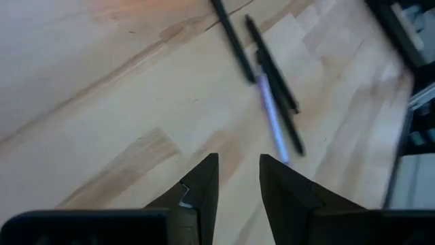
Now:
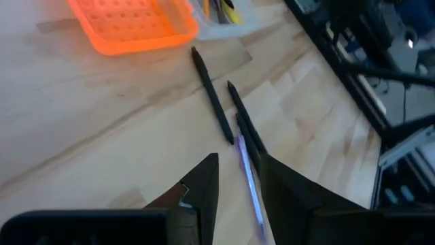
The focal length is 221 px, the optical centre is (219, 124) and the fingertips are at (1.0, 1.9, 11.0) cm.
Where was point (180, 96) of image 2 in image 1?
[195, 32]
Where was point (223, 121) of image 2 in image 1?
[243, 59]
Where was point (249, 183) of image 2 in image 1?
[272, 124]
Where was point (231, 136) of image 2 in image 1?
[252, 75]
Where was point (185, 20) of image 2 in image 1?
out of view
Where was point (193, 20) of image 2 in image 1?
out of view
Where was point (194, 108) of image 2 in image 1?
[211, 46]
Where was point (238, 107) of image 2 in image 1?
[259, 43]
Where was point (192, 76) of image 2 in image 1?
[207, 9]
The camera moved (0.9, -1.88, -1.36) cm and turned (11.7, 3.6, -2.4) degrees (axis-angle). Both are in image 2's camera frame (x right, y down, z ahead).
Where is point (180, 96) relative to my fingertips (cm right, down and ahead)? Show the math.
Same point in image 1: (195, 32)
Lens distortion: small
With the camera's turn undone = (195, 32) rotated by (-11.7, -3.6, 2.4) degrees = (185, 80)
Disparity in y = 80 - 96 = -16 px
Pixels from centre = 80 - 124 = -44 px
Depth = (focal length × move down - pixels from centre × move ahead) / disparity = (221 × (-1.88) - (-44) × (-1.36)) / (-16) = (-415.48 - 59.84) / (-16) = -475.32 / (-16) = 29.7 cm
Right of the camera = (x - centre x) × depth / focal length = (180 - 219) × 29.7 / 221 = -5.2 cm
Down from the camera = (y - centre y) × depth / focal length = (96 - 124) × 29.7 / 221 = -3.8 cm
From the fingertips = (right, down, depth) - fingertips = (-5.2, -3.8, 29.7) - (1.0, 1.9, 11.0) = (-6.2, -5.7, 18.7) cm
If I closed now, would that point be between the fingertips? no
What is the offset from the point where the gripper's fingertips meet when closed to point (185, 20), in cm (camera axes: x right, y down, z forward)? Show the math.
Same point in image 1: out of view, so can't triangulate
Estimated depth ≈ 30.2 cm
Right of the camera = (x - centre x) × depth / focal length = (185 - 219) × 30.2 / 221 = -4.6 cm
Down from the camera = (y - centre y) × depth / focal length = (20 - 124) × 30.2 / 221 = -14.2 cm
From the fingertips = (right, down, depth) - fingertips = (-4.6, -14.2, 30.2) - (1.0, 1.9, 11.0) = (-5.6, -16.1, 19.2) cm
If I closed now, would that point be between the fingertips? no
